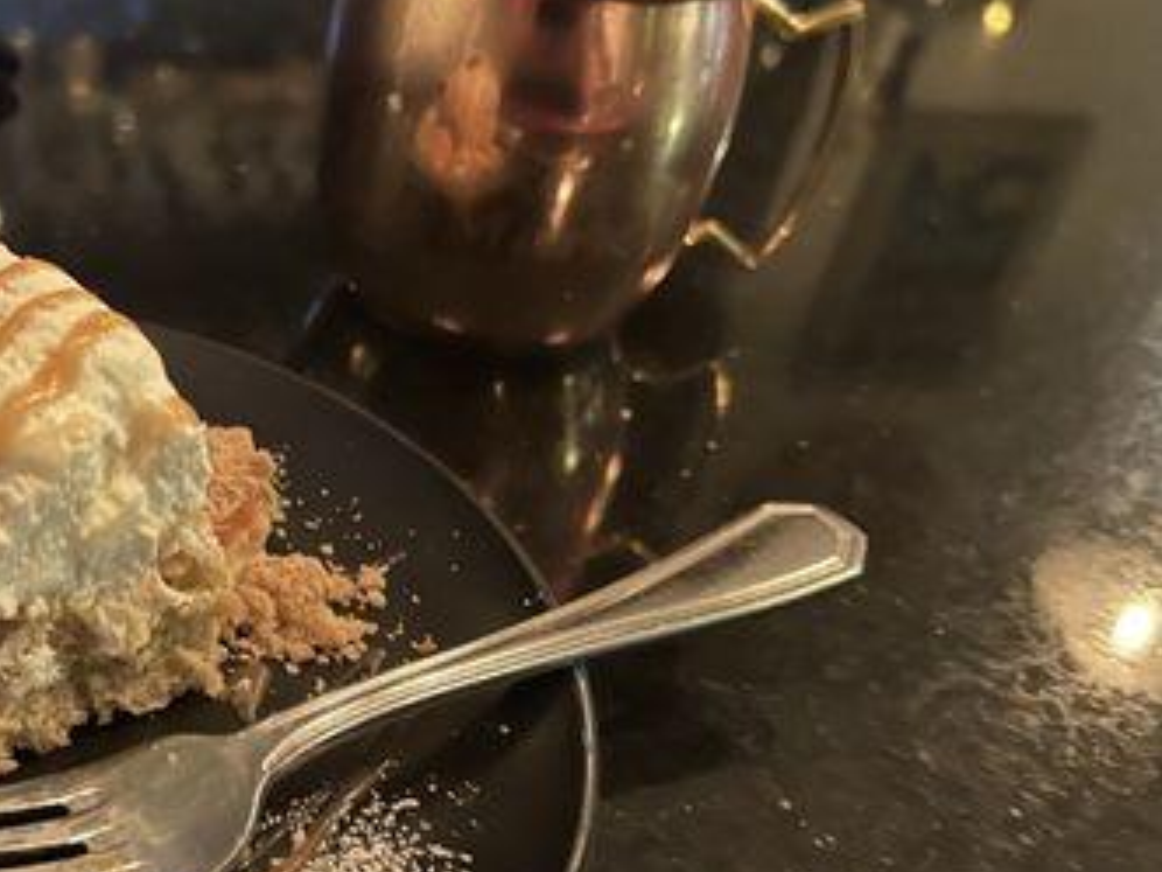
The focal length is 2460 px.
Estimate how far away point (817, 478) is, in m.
0.49
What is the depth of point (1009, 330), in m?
0.54
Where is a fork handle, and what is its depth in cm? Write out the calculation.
Position in the image: (596, 625)
Endpoints: (253, 737), (862, 534)
Size in the image = √((862 − 253)² + (737 − 534)²) = 642 px
Real size ≈ 10.6 cm
Distance from the camera = focal length × real size / size in the image = 2460 × 10.6 / 642 = 40.6 cm
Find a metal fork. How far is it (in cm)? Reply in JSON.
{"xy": [218, 779], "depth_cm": 37.1}
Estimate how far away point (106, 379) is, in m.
0.38
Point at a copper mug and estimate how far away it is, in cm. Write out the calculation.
Position in the image: (537, 120)
Endpoints: (320, 197), (859, 1)
Size in the image = √((859 − 320)² + (197 − 1)²) = 574 px
Real size ≈ 10.7 cm
Distance from the camera = focal length × real size / size in the image = 2460 × 10.7 / 574 = 45.9 cm
